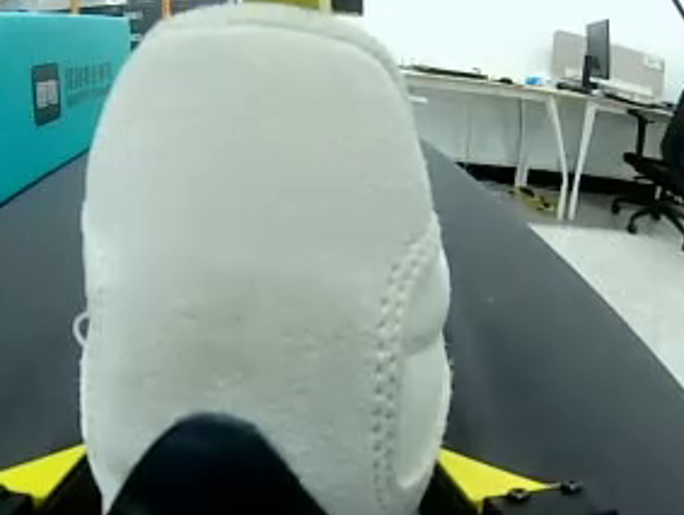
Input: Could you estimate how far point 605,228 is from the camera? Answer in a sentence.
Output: The estimated depth of point 605,228 from the camera is 2729 millimetres.
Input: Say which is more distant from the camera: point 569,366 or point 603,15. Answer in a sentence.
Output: From the camera's viewpoint, the farther of point 569,366 and point 603,15 is point 603,15.
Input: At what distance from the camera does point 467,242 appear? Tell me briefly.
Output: From the lens, point 467,242 is about 324 millimetres away.
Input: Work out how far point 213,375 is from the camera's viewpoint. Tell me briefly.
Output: The range from the camera to point 213,375 is 70 millimetres.
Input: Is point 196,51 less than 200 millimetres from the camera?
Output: yes
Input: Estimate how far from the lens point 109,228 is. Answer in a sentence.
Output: The distance from the camera to point 109,228 comes out to 70 millimetres.
